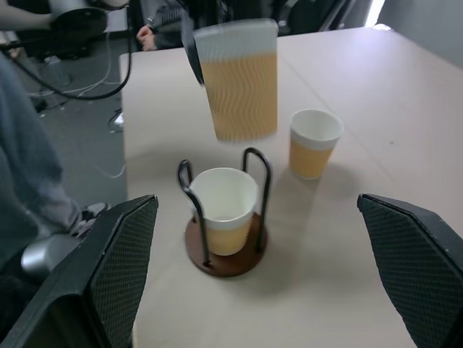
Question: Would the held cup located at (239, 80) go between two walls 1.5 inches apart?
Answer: no

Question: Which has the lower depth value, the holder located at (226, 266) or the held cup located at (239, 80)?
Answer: the held cup

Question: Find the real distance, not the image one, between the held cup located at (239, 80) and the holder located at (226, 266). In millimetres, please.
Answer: 213 millimetres

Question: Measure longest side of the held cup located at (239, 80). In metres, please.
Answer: 0.087 metres

